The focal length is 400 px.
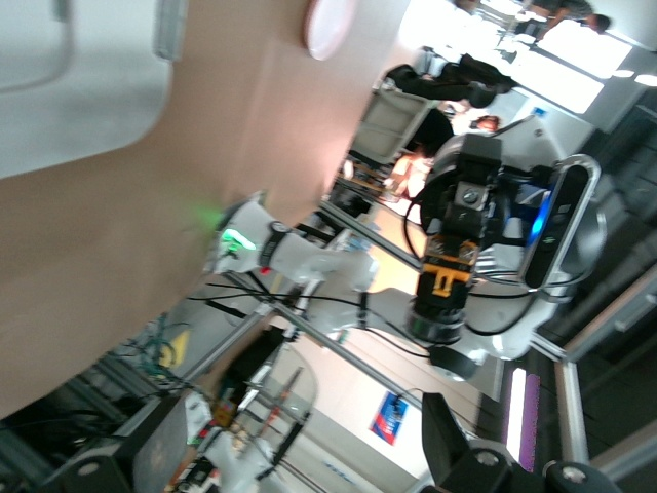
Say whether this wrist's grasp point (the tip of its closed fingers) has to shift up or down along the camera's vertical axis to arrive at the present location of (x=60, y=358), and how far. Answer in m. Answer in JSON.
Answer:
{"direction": "down", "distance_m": 0.141}

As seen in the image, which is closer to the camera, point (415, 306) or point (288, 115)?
point (415, 306)

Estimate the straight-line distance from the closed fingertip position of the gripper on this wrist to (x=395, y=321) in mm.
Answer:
781

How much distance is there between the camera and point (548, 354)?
4.984ft

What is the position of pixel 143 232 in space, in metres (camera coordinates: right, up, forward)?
(-0.356, 0.035, 0.749)

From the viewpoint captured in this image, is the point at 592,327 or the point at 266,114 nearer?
the point at 266,114

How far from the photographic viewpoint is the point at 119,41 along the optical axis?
34.1cm

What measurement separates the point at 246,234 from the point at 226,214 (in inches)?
2.90

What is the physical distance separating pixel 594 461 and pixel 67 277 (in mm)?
1306

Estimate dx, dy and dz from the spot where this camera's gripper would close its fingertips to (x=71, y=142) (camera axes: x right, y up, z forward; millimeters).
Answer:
(-220, 158, 185)

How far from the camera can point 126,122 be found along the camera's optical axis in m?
0.392

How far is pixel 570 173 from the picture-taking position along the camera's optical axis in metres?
0.389

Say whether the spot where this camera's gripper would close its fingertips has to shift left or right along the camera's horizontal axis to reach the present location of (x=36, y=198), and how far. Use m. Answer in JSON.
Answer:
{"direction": "left", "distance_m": 0.375}

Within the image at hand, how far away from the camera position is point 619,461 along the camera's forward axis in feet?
3.192

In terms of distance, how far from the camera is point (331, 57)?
1.032 metres

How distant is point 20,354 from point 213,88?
21.48 inches

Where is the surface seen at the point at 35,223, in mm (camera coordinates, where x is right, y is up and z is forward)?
(-401, 37, 533)

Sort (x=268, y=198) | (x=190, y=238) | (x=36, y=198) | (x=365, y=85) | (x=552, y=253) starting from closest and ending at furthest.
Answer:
(x=552, y=253)
(x=36, y=198)
(x=190, y=238)
(x=268, y=198)
(x=365, y=85)

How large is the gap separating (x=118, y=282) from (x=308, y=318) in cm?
43.3

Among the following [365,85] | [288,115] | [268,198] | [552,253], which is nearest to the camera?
[552,253]

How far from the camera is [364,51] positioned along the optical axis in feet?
3.973

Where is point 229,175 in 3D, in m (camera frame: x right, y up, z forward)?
(-0.236, 0.174, 0.916)

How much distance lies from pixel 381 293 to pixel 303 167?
558 millimetres

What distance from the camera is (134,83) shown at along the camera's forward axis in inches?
14.93

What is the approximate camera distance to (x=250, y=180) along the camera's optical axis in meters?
1.026

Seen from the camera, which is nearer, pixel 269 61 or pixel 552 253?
pixel 552 253

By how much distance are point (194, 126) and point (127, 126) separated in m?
0.331
